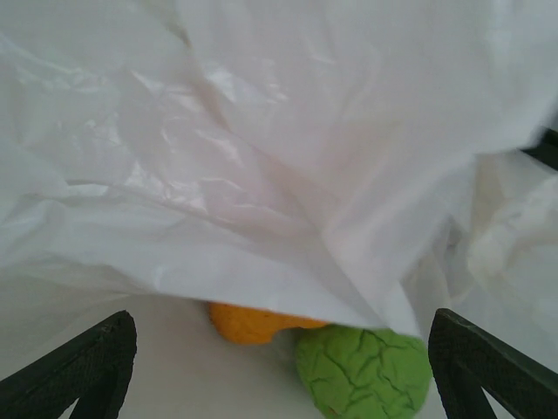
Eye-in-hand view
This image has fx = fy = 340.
Sliding the green fruit near column 362, row 371 straight sideways in the image until it meets the orange fruit near column 248, row 322, which direction would it travel: right or left?
Options: right | left
left
From the camera's angle, does the orange fruit near column 248, row 322 head right if it's pushed at the green fruit near column 362, row 371?
Options: yes | no
yes
